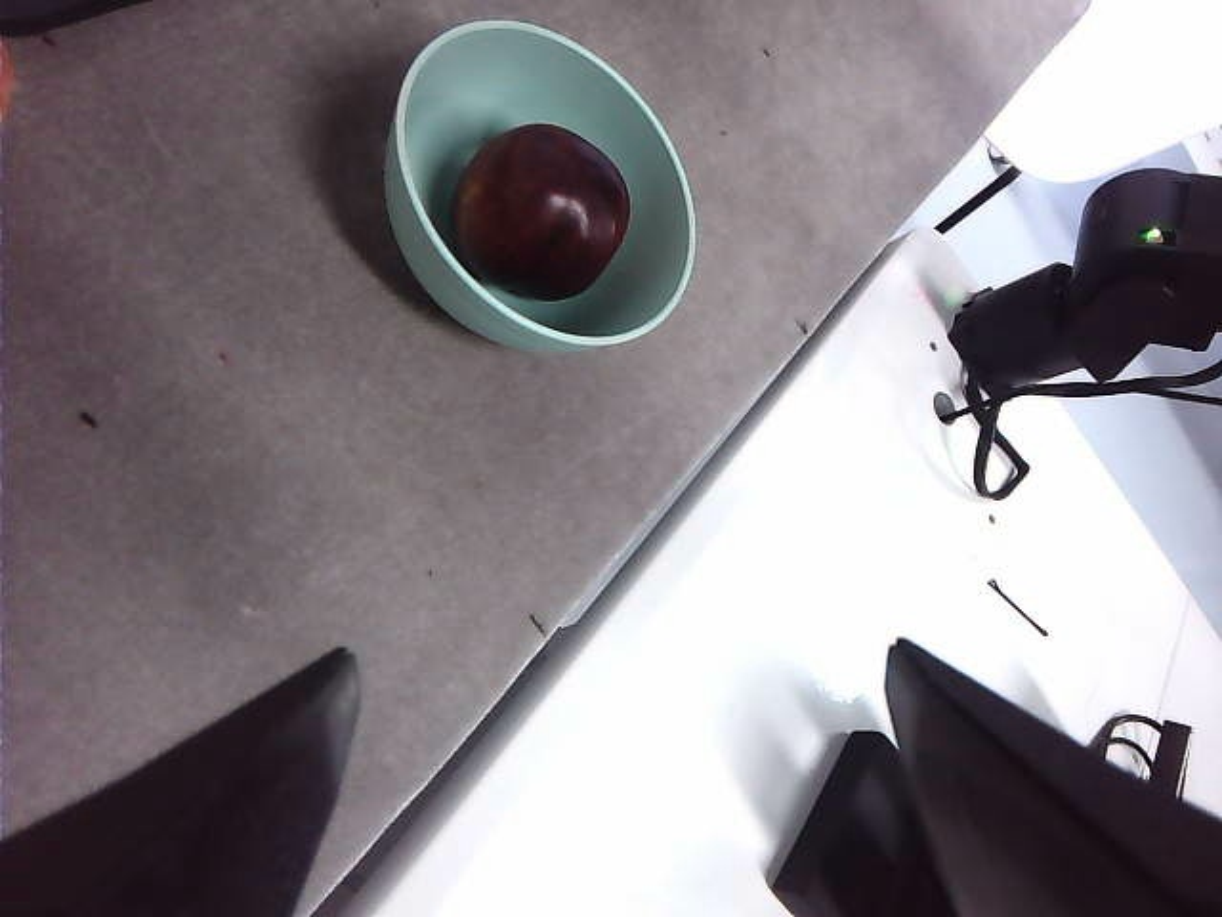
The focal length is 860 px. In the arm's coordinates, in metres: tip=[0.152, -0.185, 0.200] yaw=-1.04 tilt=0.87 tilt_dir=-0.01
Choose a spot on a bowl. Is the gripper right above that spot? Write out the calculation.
Bowl: at (489, 77)
Where the gripper would land: (321, 732)
Error right in the picture ~ 0.024 m
Error up in the picture ~ 0.232 m
Picture right, in the arm's axes = (cos(yaw), sin(yaw)) = (cos(-1.04), sin(-1.04)) = (0.506, -0.862)
Picture up, in the arm's axes = (-sin(yaw), cos(yaw)) = (0.862, 0.506)
Move = error right * picture right + error up * picture up = 0.024 * (0.506, -0.862) + 0.232 * (0.862, 0.506) = (0.212, 0.097) m
Target = tip + move = (0.152, -0.185) + (0.212, 0.097) = (0.364, -0.088) m
Distance to move = sqrt(0.212**2 + 0.097**2) = 0.233 m
Lined up (within 0.02 m)? 0.233 >= 0.02, so no
